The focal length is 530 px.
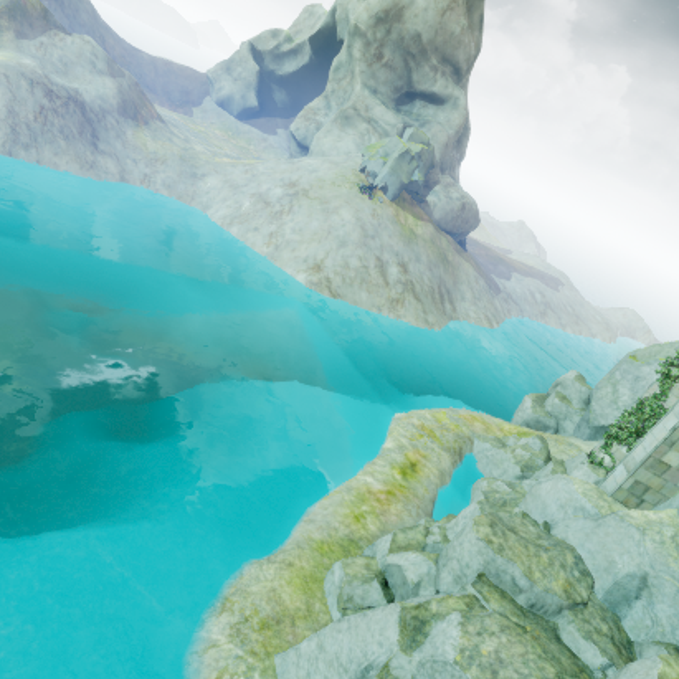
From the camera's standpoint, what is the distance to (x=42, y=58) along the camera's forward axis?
124 ft

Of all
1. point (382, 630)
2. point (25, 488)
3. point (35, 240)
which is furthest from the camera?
point (35, 240)

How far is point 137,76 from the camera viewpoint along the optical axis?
5878 centimetres

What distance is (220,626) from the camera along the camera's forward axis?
1229 cm

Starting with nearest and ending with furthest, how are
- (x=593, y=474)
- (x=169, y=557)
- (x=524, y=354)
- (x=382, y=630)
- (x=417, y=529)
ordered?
(x=382, y=630) → (x=169, y=557) → (x=417, y=529) → (x=593, y=474) → (x=524, y=354)

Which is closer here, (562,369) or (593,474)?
(593,474)

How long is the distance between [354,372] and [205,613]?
23.3 metres

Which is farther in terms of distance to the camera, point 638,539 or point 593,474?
point 593,474

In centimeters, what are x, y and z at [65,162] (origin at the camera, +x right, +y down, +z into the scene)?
(-1853, -1188, 3455)

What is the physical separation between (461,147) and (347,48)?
582 inches

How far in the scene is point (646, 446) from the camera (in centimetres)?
1546

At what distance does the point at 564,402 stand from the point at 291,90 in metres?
52.0

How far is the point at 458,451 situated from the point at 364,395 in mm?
8728

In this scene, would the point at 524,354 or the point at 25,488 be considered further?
the point at 524,354

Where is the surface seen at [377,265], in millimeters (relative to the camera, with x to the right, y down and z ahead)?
(2721, -5554, 40573)

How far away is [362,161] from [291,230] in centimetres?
1079

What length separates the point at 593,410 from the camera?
29.7m

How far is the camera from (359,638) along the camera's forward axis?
10.5 metres

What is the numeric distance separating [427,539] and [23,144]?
34.1 m

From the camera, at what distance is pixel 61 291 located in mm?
29493

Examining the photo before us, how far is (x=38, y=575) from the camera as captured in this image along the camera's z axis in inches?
459

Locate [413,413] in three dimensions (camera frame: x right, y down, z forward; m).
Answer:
(3.60, 3.73, 26.59)

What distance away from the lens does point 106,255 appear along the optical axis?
3193cm
